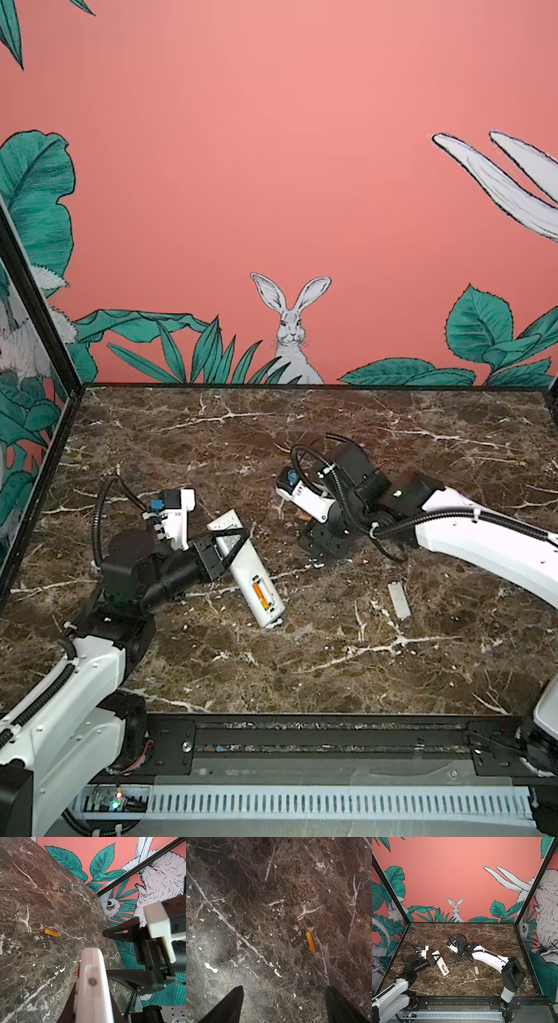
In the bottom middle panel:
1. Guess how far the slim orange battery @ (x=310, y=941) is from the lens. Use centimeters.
23.2 cm
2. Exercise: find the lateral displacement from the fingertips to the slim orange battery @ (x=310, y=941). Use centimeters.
right: 6.3 cm
